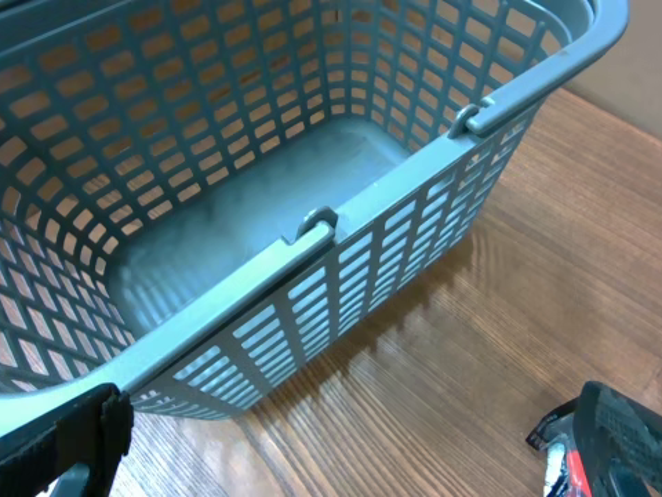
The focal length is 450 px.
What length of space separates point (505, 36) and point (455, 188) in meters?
0.141

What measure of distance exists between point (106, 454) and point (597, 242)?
1.764 ft

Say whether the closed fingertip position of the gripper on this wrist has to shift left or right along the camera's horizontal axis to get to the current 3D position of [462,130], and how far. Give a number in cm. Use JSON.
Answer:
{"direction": "right", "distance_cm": 6.3}

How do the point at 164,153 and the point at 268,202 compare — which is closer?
the point at 164,153

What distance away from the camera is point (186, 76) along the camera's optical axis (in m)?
0.414

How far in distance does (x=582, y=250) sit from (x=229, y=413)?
41.0 centimetres

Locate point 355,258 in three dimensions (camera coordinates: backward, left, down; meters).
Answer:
(-0.277, -0.015, 0.006)

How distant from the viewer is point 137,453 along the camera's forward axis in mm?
416

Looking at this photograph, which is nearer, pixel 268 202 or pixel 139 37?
pixel 139 37

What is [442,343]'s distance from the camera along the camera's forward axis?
44.8 cm

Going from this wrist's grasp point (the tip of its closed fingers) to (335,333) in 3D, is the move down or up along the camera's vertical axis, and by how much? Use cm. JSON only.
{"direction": "down", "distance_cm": 4.0}

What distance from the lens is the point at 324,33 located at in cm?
47.7

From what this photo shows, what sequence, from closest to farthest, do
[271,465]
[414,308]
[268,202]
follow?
[271,465], [414,308], [268,202]

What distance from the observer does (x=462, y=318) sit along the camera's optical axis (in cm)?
46.0

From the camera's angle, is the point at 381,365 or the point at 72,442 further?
the point at 381,365

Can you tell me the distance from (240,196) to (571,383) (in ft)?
1.309

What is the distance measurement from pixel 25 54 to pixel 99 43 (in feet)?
0.167

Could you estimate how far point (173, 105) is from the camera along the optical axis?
0.425m

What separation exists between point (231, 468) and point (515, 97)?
0.376 meters

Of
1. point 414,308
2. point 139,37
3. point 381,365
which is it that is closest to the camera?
point 139,37

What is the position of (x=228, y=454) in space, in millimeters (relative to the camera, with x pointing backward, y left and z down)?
(-409, 93, 187)

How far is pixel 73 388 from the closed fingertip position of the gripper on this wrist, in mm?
120

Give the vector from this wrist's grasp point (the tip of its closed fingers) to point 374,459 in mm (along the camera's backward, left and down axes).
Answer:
(-303, -36, 155)

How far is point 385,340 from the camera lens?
0.454 meters

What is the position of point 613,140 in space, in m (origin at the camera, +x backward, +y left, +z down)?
(-0.573, -0.376, -0.144)

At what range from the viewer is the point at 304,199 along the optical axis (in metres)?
0.517

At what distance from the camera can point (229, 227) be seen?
503mm
